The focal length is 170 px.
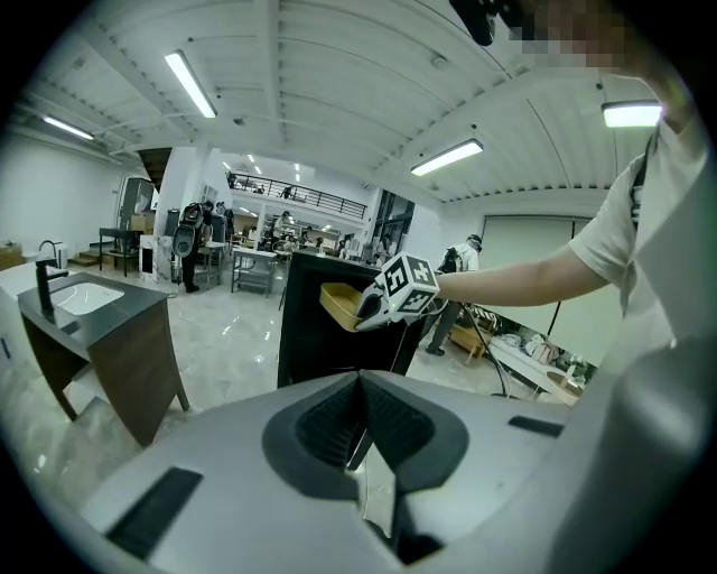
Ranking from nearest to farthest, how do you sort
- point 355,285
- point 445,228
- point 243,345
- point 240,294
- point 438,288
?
point 438,288 → point 355,285 → point 243,345 → point 240,294 → point 445,228

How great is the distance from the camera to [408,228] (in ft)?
15.682

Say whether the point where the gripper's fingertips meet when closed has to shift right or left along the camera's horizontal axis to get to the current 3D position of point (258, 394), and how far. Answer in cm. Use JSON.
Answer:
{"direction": "left", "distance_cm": 74.7}

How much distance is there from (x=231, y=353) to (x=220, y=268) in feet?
7.656

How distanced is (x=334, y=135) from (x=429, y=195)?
8.310 feet

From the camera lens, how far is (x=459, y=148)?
4.696 feet

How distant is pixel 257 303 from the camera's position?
2.554 meters

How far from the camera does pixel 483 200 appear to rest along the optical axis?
9.113ft

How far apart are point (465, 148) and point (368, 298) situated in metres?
2.243

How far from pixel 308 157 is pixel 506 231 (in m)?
4.090

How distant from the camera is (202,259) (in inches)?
100.95

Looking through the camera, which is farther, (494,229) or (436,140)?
(494,229)

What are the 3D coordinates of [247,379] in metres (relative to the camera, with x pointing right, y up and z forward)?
(-0.887, -0.743, 1.130)

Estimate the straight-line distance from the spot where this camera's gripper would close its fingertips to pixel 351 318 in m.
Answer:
0.263

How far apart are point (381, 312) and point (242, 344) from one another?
1.798 meters

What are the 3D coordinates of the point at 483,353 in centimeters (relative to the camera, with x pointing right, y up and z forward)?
(219.7, -115.0, 243.9)

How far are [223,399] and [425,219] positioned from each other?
5198 millimetres

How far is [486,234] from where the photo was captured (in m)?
2.908

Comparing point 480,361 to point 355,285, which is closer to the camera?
point 355,285

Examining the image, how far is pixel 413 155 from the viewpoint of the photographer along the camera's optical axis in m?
2.258

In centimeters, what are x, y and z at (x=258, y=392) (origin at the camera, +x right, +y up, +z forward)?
(-74.3, -79.4, 105.0)

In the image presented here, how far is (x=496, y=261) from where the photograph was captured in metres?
2.697

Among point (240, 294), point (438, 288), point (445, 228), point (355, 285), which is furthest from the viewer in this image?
point (445, 228)

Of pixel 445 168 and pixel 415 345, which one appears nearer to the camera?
pixel 415 345

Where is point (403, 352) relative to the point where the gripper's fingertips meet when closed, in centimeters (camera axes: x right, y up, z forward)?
(15.1, -16.7, 43.3)

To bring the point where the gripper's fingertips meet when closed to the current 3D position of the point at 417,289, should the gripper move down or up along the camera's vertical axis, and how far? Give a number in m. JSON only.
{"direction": "up", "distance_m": 0.050}

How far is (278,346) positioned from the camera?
1.685m
